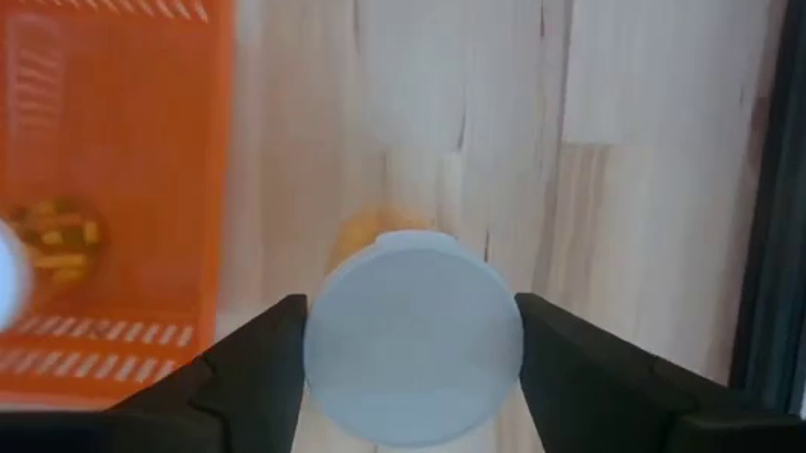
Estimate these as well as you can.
In the approach direction, what's the distance between the fingertips and the orange basket at (52, 50)? A rough figure will do. Answer in a sentence.
In the gripper's forward direction, the gap from the tips to the orange basket at (52, 50) measures 11 centimetres.

The orange basket at (52, 50) is on the left or the right of the end effector? Answer in a sentence.
The orange basket at (52, 50) lies to the gripper's left.

What's the distance from my viewpoint to the white cap at (414, 333)? A rough figure will do. Answer in a sentence.
The estimated depth of the white cap at (414, 333) from the camera is 10 centimetres.

